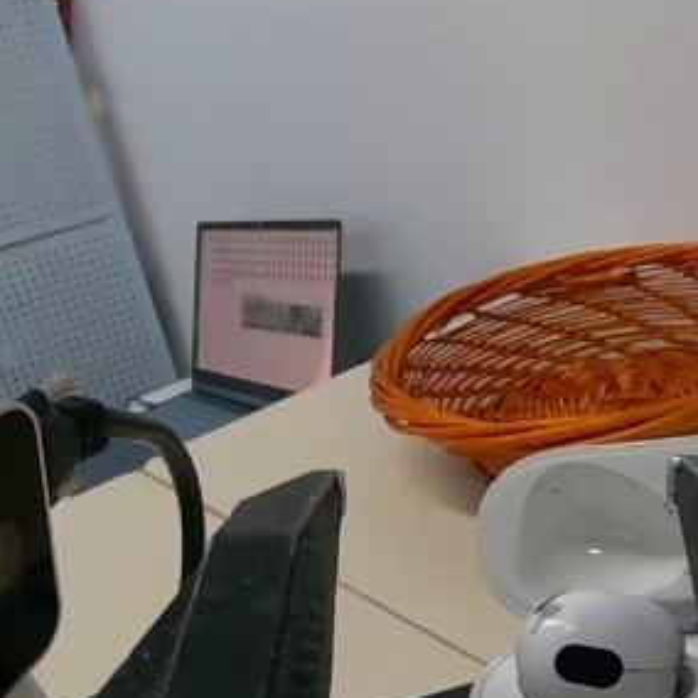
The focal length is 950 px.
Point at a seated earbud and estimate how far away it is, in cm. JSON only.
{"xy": [588, 657], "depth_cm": 10.0}
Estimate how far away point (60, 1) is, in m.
1.379
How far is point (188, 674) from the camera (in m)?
0.064
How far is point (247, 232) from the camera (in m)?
1.120
